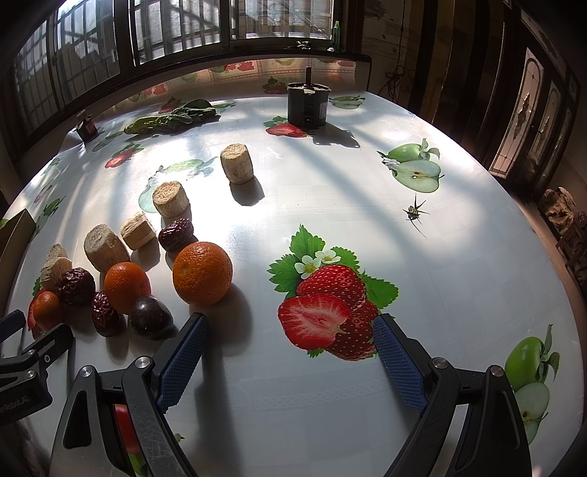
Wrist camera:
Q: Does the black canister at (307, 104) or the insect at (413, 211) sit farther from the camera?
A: black canister
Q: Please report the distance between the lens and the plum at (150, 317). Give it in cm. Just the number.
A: 9.4
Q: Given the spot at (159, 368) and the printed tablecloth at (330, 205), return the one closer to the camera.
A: spot at (159, 368)
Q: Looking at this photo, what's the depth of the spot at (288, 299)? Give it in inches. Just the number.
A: 4.9
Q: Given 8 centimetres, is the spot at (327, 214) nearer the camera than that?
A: Nope
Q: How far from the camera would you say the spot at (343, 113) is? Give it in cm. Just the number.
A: 32.4
